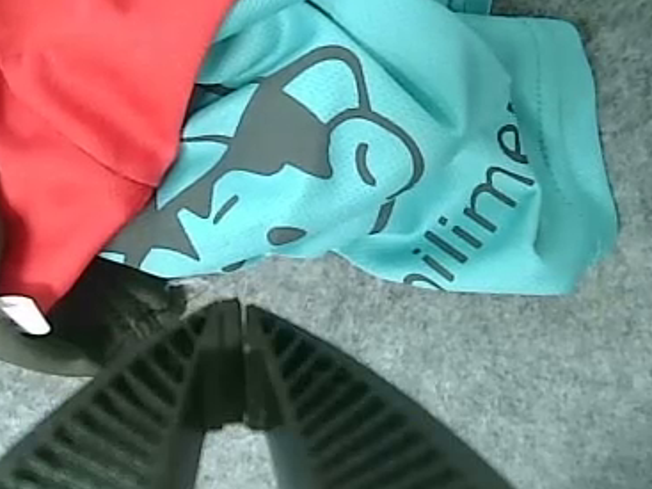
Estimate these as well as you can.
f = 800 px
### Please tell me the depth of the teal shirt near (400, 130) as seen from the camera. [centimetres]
Roughly 19.5 centimetres.

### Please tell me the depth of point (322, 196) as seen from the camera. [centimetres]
Roughly 20.4 centimetres.

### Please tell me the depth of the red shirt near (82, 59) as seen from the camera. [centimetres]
Roughly 19.6 centimetres.

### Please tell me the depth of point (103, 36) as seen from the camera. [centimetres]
Roughly 19.2 centimetres.

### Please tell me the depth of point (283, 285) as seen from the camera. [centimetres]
Roughly 25.9 centimetres.

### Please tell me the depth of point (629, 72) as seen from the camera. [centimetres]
Roughly 23.5 centimetres.

